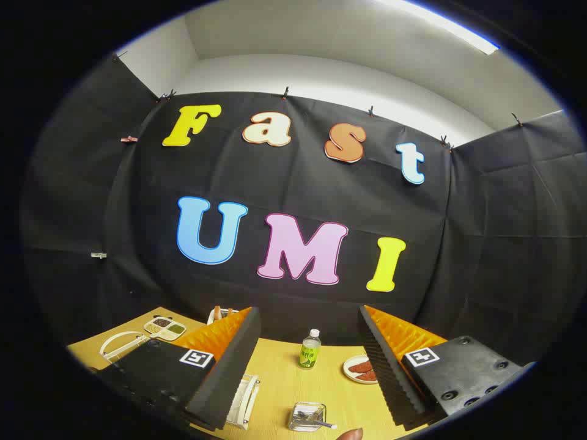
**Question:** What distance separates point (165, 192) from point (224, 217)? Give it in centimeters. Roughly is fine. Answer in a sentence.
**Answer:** Going straight from point (165, 192) to point (224, 217) covers 34 cm.

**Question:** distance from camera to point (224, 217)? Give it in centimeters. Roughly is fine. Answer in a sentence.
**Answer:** In camera coordinates, point (224, 217) has a depth of 80 cm.

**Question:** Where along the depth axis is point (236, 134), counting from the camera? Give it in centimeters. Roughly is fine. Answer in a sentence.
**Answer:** Point (236, 134) has a depth from the camera of 82 cm.

